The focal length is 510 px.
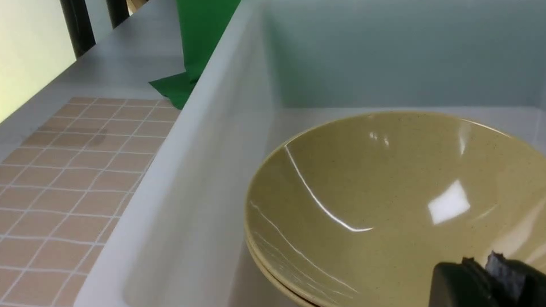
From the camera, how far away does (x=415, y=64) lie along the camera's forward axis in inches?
25.10

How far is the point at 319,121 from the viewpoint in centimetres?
65.5

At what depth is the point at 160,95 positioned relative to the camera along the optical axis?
77.0 centimetres

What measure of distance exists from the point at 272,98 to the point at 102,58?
1.308ft

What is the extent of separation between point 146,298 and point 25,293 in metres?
0.238

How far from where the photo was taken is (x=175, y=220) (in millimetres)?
317

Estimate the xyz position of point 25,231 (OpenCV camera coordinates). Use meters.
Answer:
(-0.248, 0.079, 0.521)

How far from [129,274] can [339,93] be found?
0.468m

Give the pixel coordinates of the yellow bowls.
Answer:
[405,208]

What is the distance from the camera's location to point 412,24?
61.3 centimetres

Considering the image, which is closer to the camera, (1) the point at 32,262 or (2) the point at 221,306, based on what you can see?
(2) the point at 221,306

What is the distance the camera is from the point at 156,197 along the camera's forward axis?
304mm

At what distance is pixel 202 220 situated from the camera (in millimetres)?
368

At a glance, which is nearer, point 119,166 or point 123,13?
point 119,166

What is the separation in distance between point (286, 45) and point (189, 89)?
188 mm

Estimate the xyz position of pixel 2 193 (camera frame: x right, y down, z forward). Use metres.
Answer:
(-0.301, 0.045, 0.580)

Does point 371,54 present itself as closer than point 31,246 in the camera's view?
No

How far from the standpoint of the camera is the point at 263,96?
0.613 m
